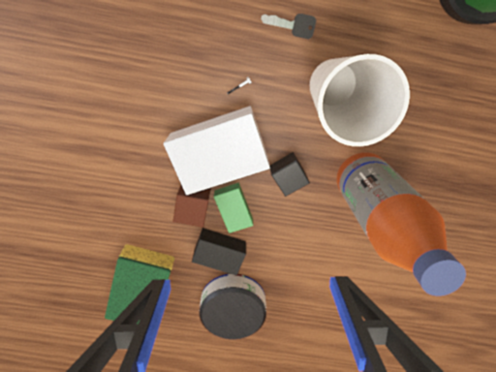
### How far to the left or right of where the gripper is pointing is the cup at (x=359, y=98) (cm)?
Right 11.0cm

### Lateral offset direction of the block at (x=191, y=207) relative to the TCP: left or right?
Left

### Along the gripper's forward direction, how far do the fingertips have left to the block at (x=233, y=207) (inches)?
10.6in

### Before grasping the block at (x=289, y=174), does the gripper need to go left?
No

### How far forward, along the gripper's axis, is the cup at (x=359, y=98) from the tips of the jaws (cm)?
25.7cm

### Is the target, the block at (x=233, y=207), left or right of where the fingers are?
Left

